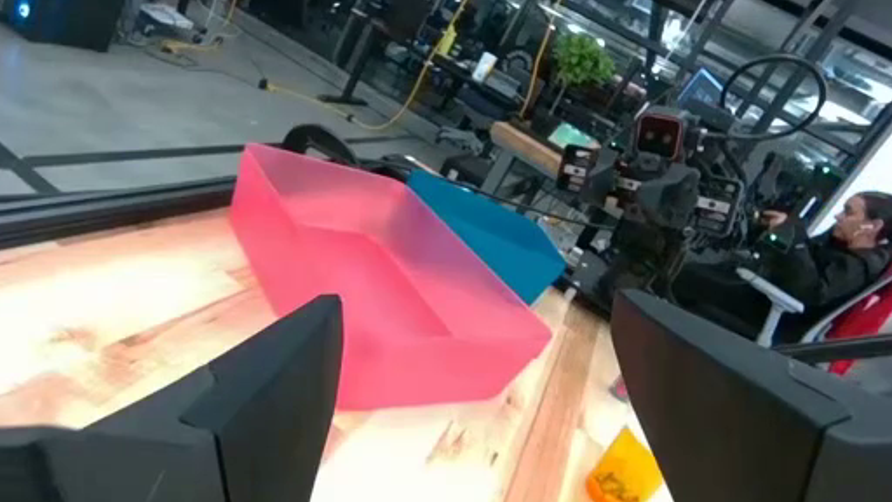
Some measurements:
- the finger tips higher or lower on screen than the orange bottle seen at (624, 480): higher
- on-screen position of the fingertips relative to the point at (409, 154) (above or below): below
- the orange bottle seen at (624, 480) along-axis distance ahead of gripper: 21.3 cm
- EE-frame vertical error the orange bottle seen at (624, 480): down: 25.4 cm
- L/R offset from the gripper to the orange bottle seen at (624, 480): right: 13.1 cm
